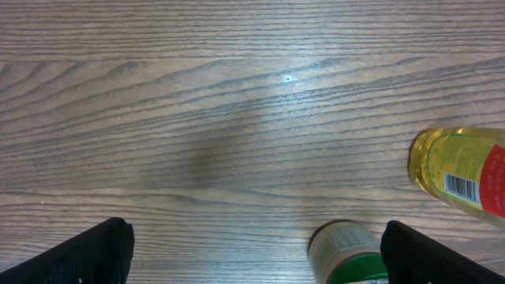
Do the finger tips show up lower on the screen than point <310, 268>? no
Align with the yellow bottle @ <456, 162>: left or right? right
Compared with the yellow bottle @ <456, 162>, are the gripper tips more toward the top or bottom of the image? bottom
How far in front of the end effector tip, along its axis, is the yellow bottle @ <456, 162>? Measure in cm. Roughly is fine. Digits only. 9
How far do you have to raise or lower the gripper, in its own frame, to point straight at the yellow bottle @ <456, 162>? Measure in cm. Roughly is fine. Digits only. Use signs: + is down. 2
